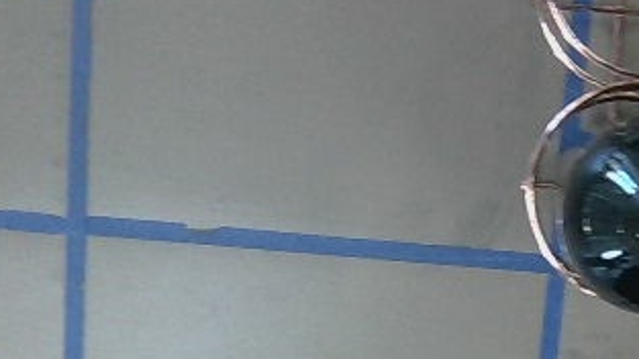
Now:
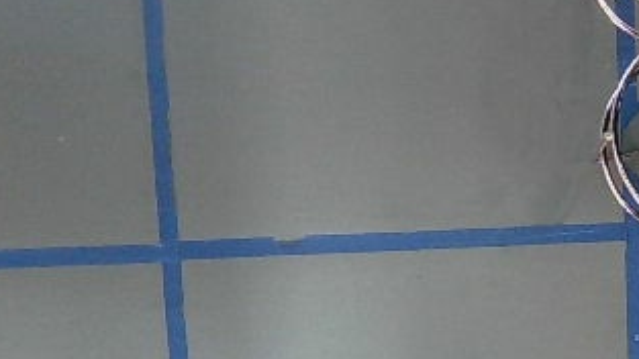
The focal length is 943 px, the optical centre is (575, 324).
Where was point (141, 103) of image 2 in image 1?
[61, 66]
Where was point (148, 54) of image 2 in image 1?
[72, 15]
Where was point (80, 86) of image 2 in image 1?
out of view
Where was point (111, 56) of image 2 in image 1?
[33, 12]
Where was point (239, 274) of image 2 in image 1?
[146, 256]
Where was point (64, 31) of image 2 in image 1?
out of view
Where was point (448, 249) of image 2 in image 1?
[365, 259]
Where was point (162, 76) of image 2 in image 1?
[85, 41]
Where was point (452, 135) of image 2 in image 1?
[383, 143]
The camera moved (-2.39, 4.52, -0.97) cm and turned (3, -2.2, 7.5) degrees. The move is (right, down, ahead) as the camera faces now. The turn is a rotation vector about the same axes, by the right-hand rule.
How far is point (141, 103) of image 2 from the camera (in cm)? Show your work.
Same point in image 1: (61, 66)
Lens distortion: small
Corrected for the turn = (61, 66) rotated by (-3, 2.2, -7.5) degrees = (87, 187)
Disparity in y = 187 − 103 = 84 px
Pixels from centre = 187 − 324 = -137 px
Depth = (focal length × move down − pixels from centre × move ahead) ÷ disparity = (943 × 4.52 − (-137) × (-0.97)) ÷ 84 = (4262.36 − 132.89) ÷ 84 = 4129.47 ÷ 84 = 49.2 cm
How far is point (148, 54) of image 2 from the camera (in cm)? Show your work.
Same point in image 1: (72, 15)
Lens distortion: small
Corrected for the turn = (72, 15) rotated by (-3, 2.2, -7.5) degrees = (93, 137)
Disparity in y = 137 − 54 = 83 px
Pixels from centre = 137 − 324 = -187 px
Depth = (focal length × move down − pixels from centre × move ahead) ÷ disparity = (943 × 4.52 − (-187) × (-0.97)) ÷ 83 = (4262.36 − 181.39) ÷ 83 = 4080.97 ÷ 83 = 49.2 cm
